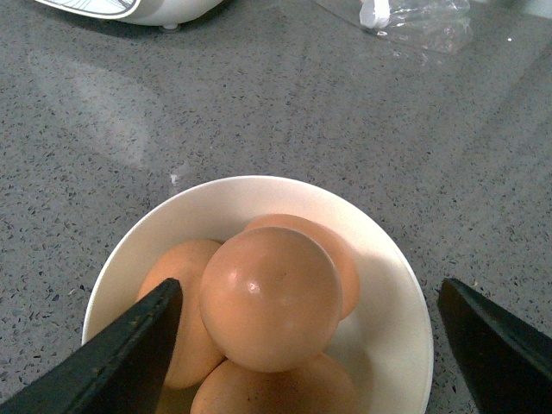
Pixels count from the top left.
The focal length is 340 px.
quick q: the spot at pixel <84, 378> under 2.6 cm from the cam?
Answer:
No.
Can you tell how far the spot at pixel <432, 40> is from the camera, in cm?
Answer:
About 32.7 cm.
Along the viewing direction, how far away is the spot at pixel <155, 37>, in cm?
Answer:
It's 29.4 cm away.
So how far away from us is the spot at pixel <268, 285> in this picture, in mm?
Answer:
Approximately 87 mm.
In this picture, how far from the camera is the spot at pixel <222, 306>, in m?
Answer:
About 0.090 m from the camera.
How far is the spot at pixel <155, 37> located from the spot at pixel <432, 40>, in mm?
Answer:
They're about 257 mm apart.
